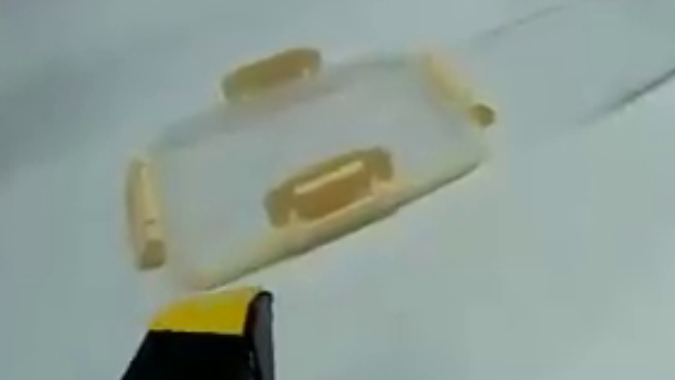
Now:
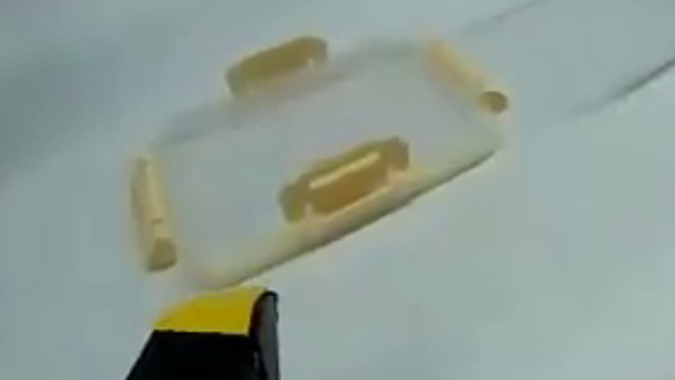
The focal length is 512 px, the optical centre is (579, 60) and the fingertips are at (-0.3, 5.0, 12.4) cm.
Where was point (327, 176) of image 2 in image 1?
[311, 183]
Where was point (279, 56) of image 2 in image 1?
[275, 66]
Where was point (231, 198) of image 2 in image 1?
[221, 201]
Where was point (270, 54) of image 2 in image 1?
[266, 63]
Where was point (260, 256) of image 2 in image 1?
[246, 258]
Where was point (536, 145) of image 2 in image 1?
[523, 158]
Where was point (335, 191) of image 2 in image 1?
[319, 197]
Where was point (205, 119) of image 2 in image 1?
[200, 125]
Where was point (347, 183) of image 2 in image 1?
[330, 191]
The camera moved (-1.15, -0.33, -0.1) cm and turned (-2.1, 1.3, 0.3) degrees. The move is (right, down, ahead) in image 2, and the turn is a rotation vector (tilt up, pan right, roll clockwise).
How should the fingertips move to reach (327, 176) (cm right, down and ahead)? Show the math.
In image 1: (311, 183)
Lens distortion: too large to triangulate
Estimated depth ~ 18.1 cm
Right of the camera ~ -9.9 cm
Down from the camera ~ 4.6 cm
From the fingertips = (right, down, depth) - fingertips = (-9.9, 4.6, 18.1) - (-0.3, 5.0, 12.4) = (-9.6, -0.4, 5.7) cm
Is that point where the fingertips would close? no
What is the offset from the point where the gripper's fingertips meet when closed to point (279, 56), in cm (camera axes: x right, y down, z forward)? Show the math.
In image 1: (275, 66)
Lens distortion: too large to triangulate
Estimated depth ~ 24.0 cm
Right of the camera ~ -16.0 cm
Down from the camera ~ -0.2 cm
From the fingertips = (right, down, depth) - fingertips = (-16.0, -0.2, 24.0) - (-0.3, 5.0, 12.4) = (-15.7, -5.2, 11.6) cm
Is that point where the fingertips would close? no
